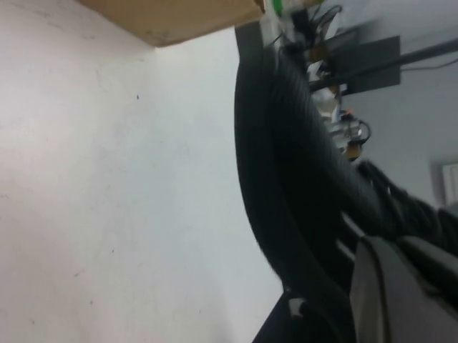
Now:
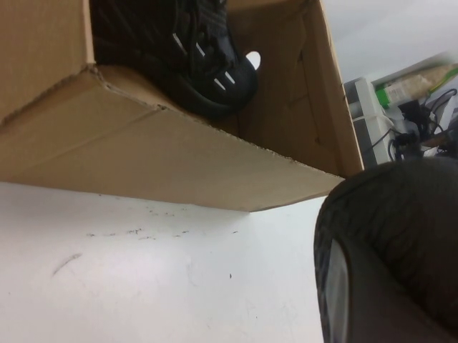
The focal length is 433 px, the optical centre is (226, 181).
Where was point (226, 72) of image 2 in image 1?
out of view
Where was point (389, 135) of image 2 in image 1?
[280, 40]
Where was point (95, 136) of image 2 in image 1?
out of view
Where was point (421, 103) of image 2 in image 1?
[310, 16]
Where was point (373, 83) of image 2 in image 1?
out of view
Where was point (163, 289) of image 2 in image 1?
[74, 80]
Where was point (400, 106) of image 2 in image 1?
[292, 15]
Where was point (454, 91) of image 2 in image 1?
[339, 7]
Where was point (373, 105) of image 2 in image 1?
[268, 8]
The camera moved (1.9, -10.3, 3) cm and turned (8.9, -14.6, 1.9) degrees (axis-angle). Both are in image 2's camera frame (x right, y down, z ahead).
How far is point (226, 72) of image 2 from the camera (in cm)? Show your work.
Match in image 1: out of view, so can't triangulate
Depth by eye ≈ 39.0 cm
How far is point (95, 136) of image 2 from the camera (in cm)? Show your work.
Match in image 1: out of view, so can't triangulate
Depth by eye ≈ 20.4 cm
